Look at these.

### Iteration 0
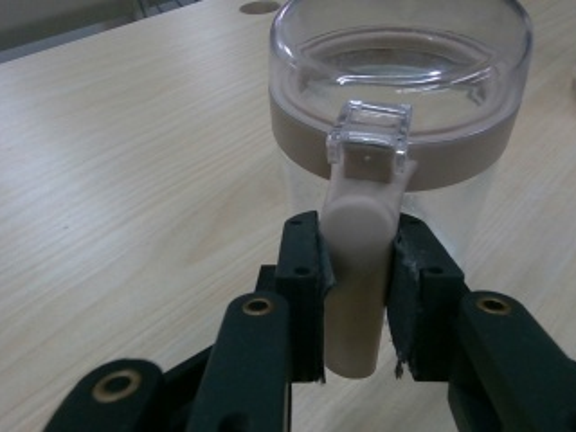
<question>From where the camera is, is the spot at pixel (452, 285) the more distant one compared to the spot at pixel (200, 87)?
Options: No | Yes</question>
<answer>No</answer>
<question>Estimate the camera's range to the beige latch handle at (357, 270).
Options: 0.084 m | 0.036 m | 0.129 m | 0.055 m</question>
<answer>0.084 m</answer>
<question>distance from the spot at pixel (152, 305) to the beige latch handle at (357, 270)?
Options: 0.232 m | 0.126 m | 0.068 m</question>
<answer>0.126 m</answer>
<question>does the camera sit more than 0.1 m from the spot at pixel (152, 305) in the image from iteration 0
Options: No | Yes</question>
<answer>Yes</answer>
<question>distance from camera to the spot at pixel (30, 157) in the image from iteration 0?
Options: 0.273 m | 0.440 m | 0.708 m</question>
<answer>0.273 m</answer>

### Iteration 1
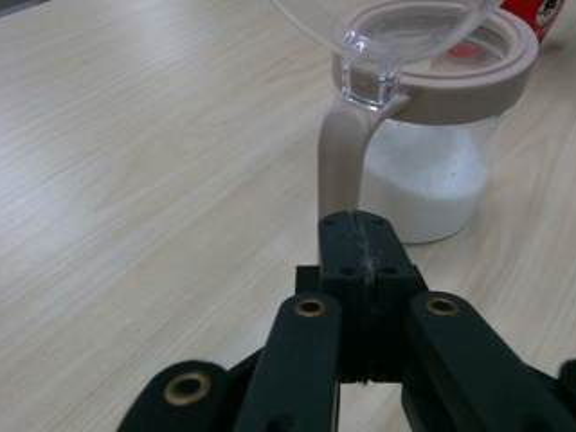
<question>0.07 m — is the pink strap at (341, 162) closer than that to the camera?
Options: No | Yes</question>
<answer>No</answer>
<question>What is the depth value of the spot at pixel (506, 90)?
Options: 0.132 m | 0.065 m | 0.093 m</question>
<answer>0.132 m</answer>
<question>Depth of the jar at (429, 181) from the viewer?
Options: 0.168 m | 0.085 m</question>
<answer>0.168 m</answer>
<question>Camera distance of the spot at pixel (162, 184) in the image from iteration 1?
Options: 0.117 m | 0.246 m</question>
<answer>0.246 m</answer>

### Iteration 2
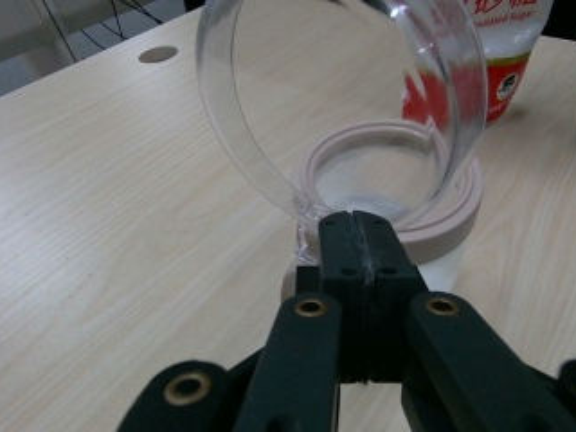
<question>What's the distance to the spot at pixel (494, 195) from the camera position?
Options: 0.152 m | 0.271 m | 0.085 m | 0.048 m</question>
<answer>0.271 m</answer>
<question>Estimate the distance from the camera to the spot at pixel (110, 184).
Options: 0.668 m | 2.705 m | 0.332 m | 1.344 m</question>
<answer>0.332 m</answer>
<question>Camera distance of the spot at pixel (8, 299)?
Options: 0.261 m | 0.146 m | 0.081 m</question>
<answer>0.261 m</answer>
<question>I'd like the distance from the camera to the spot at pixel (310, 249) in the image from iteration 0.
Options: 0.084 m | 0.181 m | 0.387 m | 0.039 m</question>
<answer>0.084 m</answer>
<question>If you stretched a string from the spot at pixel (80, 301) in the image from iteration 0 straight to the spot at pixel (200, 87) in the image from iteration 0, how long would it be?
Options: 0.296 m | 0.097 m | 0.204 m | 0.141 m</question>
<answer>0.204 m</answer>
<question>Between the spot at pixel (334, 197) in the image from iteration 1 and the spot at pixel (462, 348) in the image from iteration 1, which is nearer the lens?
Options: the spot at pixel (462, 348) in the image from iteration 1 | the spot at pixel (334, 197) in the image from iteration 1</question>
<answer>the spot at pixel (462, 348) in the image from iteration 1</answer>
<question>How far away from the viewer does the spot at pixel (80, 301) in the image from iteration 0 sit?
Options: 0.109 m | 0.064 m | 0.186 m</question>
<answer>0.186 m</answer>
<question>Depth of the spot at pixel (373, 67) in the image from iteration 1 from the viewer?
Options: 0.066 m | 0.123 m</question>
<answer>0.123 m</answer>
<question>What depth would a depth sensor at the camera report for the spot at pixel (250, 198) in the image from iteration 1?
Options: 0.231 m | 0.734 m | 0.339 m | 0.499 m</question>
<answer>0.231 m</answer>
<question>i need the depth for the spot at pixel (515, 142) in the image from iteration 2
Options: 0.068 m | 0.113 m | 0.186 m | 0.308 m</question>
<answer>0.308 m</answer>
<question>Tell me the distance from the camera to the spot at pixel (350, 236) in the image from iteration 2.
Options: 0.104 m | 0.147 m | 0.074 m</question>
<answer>0.104 m</answer>
